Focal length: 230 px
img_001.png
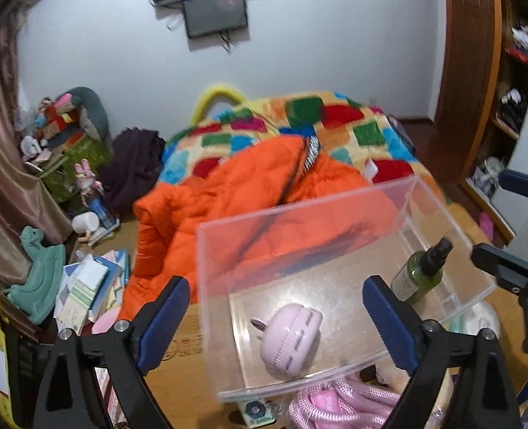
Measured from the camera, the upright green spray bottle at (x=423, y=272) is 6.5 in away.
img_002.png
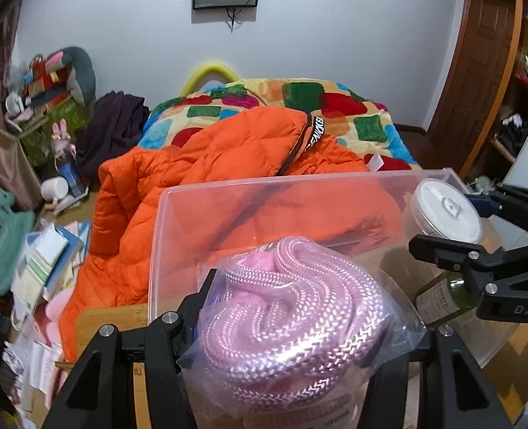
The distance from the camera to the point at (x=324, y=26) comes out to 46.0 in.
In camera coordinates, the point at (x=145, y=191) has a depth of 11.7 in.
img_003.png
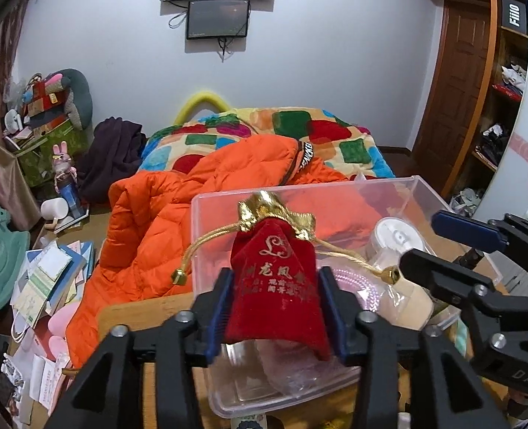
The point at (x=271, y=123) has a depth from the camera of 34.3 in.
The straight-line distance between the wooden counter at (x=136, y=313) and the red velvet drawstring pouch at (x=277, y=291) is 6.5 in.
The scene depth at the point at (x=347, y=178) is 16.6 in.
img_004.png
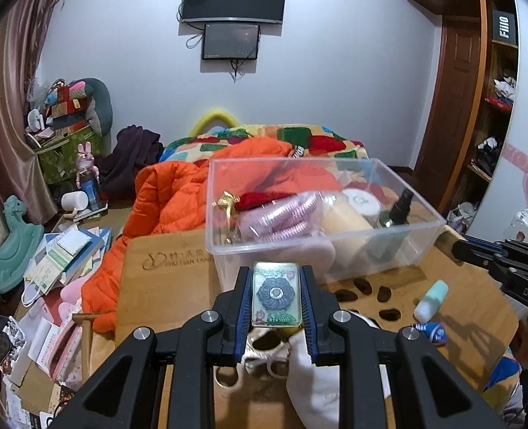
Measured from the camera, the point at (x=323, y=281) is 9.0 in away.
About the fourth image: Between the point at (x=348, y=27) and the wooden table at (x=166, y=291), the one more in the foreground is the wooden table at (x=166, y=291).
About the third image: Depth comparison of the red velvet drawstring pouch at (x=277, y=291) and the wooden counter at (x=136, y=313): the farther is the wooden counter.
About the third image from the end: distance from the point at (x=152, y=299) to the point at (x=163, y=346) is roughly 1.4 in
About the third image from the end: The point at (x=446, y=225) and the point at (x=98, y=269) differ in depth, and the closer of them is the point at (x=446, y=225).
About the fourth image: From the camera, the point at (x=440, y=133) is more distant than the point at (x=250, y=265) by 60.6 in.
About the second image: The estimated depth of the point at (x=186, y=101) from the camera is 29.8 in.
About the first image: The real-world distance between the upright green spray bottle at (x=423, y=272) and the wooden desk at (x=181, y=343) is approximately 10.2 in.
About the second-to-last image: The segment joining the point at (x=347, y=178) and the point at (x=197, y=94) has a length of 56.2 in.
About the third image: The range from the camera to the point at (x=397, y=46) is 54.2 in.
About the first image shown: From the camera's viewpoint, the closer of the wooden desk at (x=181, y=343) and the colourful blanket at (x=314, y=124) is the wooden desk.
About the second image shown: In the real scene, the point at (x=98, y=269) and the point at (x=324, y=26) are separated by 71.2 in, point to point.
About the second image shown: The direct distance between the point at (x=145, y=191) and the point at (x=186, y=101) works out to 24.4 in.
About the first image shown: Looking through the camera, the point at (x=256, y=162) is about 13.7 in away.
